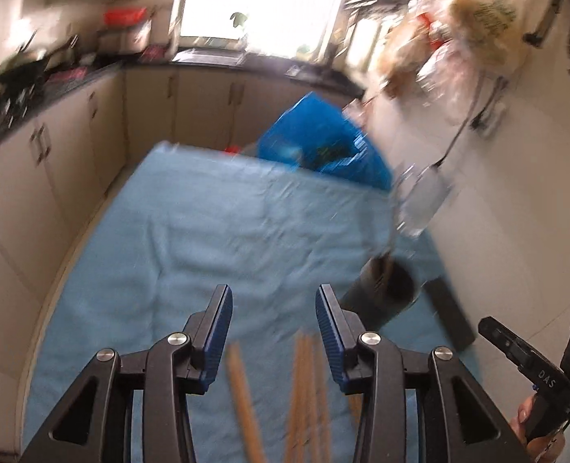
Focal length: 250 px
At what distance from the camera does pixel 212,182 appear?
47.9 centimeters.
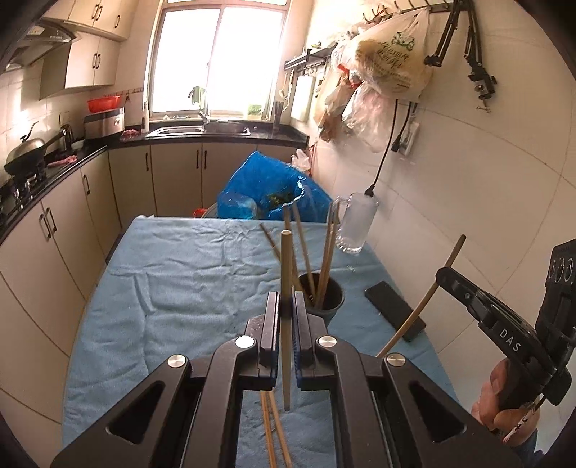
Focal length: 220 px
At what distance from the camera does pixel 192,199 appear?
147.4 centimeters.
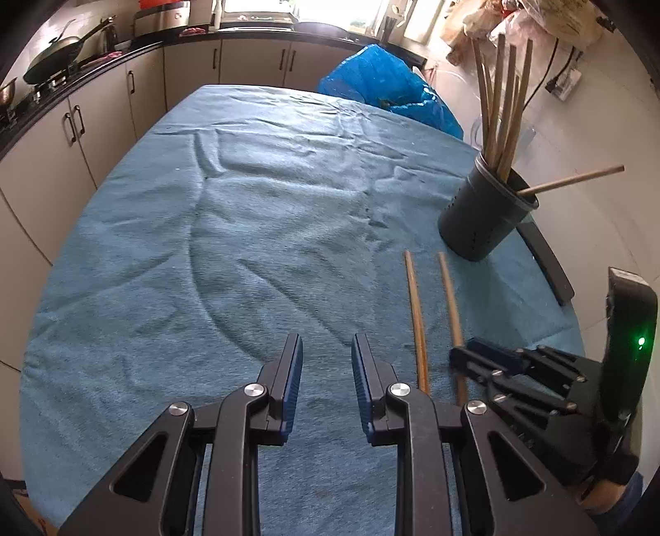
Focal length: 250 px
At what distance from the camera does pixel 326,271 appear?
20.0 centimeters.
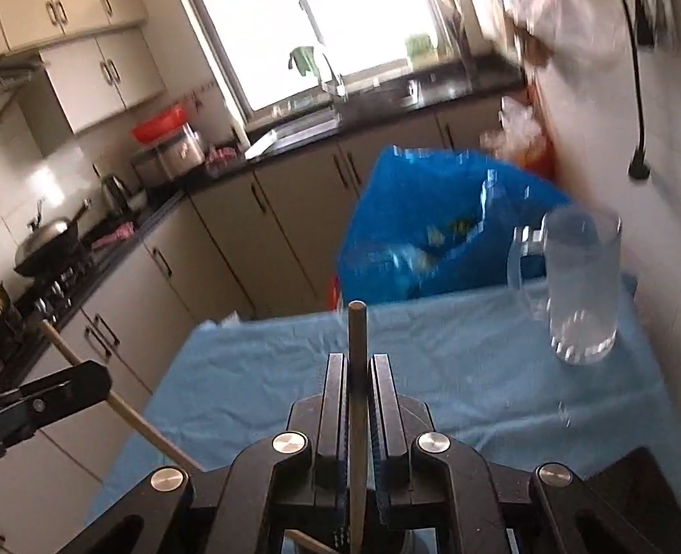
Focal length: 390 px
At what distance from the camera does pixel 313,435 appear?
8.5 centimeters.
